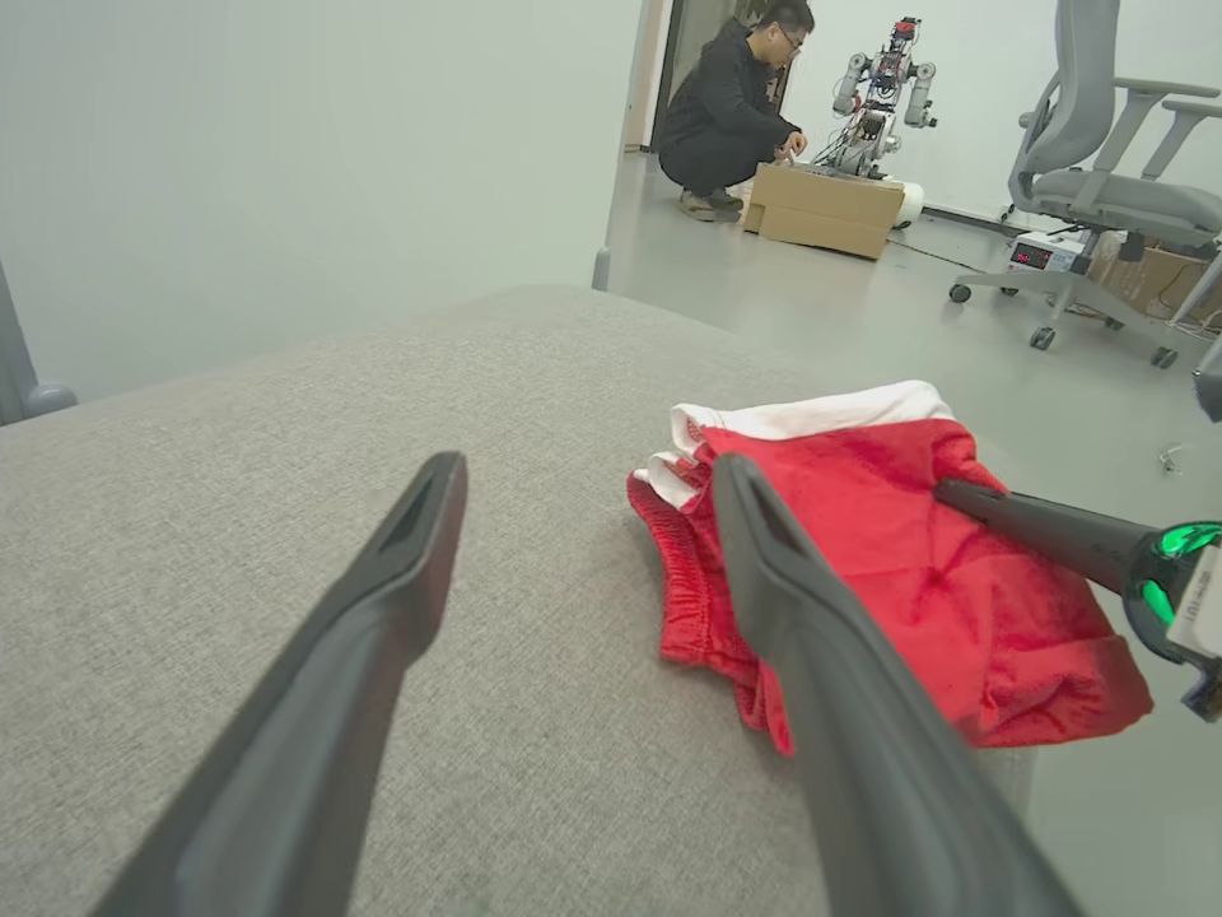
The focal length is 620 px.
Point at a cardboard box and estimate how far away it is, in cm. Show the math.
Position in the image: (820, 210)
Edge pixels: (751, 196), (892, 225)
Size in pixels = sqrt((892 - 751)^2 + (225 - 196)^2) = 144 px
Physical size ≈ 58.4 cm
Depth = focal length * physical size / size in pixels = 620 * 58.4 / 144 = 251.4 cm
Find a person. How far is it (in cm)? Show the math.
Position in the image: (730, 108)
Edge pixels: (697, 60), (796, 155)
Size in pixels = sqrt((796 - 697)^2 + (155 - 60)^2) = 137 px
Physical size ≈ 60.4 cm
Depth = focal length * physical size / size in pixels = 620 * 60.4 / 137 = 273.3 cm
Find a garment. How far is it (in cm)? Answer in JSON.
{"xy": [900, 562], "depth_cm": 24.0}
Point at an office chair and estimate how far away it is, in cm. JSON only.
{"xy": [1104, 190], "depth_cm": 180.2}
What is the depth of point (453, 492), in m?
0.10
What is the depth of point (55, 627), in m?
0.21
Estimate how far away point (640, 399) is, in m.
0.42
